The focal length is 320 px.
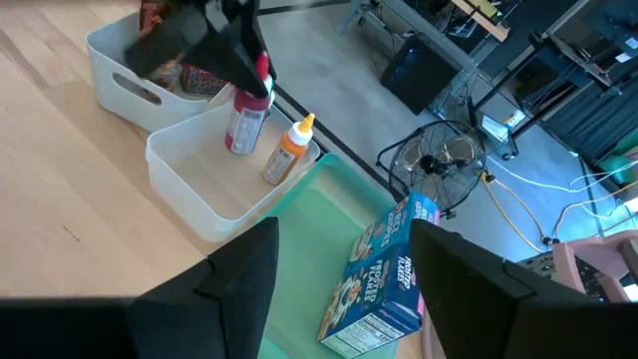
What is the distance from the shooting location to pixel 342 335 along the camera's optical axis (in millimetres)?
319

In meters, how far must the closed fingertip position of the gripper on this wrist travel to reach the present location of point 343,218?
0.369

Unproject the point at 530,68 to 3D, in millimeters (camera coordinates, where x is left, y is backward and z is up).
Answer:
(-2044, -3081, 1044)

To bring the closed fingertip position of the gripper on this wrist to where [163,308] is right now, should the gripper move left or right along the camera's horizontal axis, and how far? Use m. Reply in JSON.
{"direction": "left", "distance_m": 0.030}

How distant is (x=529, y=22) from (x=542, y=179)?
150.8cm

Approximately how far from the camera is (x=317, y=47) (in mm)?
2671

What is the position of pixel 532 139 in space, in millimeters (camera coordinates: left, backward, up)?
(-2586, -3866, 458)

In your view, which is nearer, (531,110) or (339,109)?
(339,109)

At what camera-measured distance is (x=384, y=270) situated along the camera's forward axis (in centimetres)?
30.9

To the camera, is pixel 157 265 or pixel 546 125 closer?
pixel 157 265

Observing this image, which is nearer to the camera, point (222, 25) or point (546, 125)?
point (222, 25)

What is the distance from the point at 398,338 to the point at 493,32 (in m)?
2.792

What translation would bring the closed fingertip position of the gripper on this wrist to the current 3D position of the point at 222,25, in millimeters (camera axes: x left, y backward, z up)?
(84, -139, 135)

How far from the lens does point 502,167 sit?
2.954 meters

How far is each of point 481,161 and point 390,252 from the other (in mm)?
1442

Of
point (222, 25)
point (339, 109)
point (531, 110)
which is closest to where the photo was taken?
point (222, 25)

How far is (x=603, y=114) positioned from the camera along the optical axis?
3805 mm

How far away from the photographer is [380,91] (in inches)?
107.46

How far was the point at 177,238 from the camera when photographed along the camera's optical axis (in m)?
0.344

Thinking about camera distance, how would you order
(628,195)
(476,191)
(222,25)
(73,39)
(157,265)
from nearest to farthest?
(222,25)
(157,265)
(73,39)
(476,191)
(628,195)

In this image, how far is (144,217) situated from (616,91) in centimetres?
330.1

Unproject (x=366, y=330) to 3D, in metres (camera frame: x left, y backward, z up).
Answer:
(-0.045, -0.298, -0.142)

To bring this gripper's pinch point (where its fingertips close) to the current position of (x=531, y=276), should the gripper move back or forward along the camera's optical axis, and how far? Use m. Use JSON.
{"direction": "back", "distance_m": 0.043}

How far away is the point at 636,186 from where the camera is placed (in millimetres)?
3971

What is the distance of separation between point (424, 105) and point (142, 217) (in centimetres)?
272.2

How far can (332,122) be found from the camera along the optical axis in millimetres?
2116

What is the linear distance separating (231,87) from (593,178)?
16.599ft
